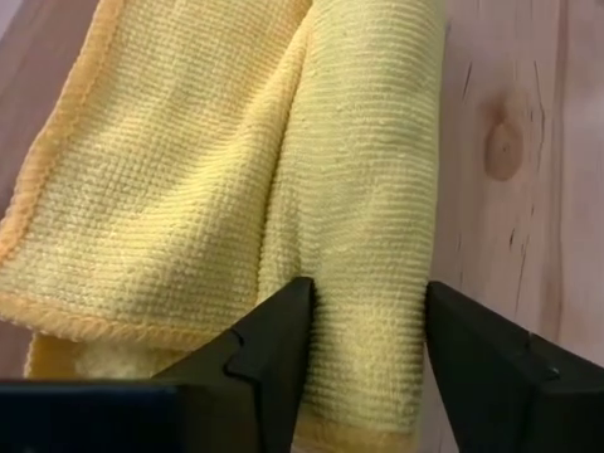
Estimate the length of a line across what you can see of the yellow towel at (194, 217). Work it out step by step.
Real size ~ 9.6 cm
Edge pixels: (8, 208), (433, 229)
Apparent size = sqrt((433 - 8)**2 + (229 - 208)**2) = 426 px
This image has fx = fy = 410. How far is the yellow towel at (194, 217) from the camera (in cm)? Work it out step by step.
Depth = focal length * real size / apparent size = 410 * 9.6 / 426 = 9.2 cm
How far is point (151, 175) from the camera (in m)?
0.101
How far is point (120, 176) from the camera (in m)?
0.097
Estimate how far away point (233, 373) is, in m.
0.060
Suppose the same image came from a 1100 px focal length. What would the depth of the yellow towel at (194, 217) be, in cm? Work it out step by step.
Depth = focal length * real size / apparent size = 1100 * 9.6 / 426 = 24.8 cm
